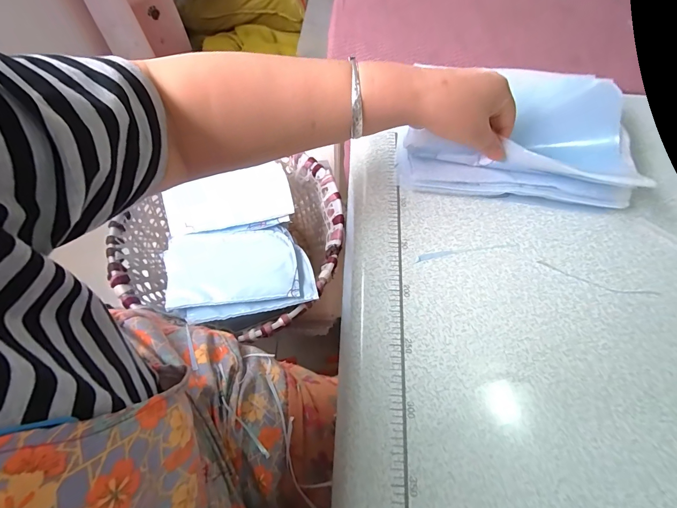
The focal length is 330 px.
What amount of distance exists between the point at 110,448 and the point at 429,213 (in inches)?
12.35

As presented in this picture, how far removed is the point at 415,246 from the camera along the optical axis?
0.33m

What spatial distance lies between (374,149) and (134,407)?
12.94 inches

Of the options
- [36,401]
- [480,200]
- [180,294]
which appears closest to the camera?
[36,401]

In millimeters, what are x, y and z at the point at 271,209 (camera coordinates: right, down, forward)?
(-119, -79, 590)

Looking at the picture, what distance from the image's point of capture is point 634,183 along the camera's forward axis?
30.8cm

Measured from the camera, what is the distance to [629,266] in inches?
12.78

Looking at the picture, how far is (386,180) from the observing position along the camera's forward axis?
14.44 inches

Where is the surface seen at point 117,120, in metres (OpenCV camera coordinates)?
(-0.133, -0.080, 0.200)

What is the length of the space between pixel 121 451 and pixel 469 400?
241 mm

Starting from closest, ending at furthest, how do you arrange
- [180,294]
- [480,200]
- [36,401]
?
[36,401] → [480,200] → [180,294]

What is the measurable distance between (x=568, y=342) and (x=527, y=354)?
0.129 ft

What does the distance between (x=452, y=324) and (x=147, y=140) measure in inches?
10.96

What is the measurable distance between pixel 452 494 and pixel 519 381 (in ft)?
0.34

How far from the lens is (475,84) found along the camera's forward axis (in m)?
0.28

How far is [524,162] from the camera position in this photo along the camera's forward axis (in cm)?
33.0

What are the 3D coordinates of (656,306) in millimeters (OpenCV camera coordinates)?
(293, 48, 306)

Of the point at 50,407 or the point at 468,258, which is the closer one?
the point at 50,407

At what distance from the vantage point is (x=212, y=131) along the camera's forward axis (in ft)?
0.84

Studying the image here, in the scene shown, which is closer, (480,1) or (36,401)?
(36,401)

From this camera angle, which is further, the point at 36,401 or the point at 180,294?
the point at 180,294

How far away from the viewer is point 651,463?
249 millimetres

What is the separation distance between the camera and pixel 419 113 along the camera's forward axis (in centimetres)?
27.8
